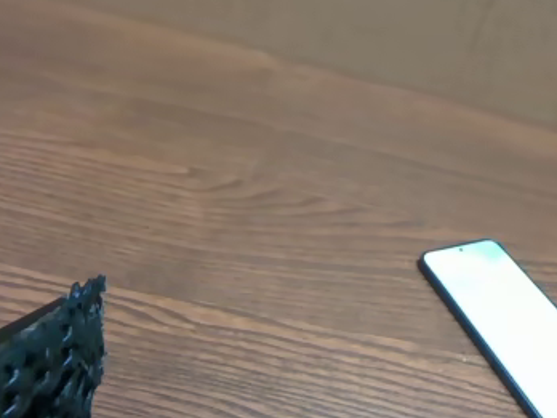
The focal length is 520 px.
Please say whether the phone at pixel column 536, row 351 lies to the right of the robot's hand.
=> yes
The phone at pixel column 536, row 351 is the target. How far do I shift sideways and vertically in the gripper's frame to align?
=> right by 11.4 cm; down by 18.9 cm
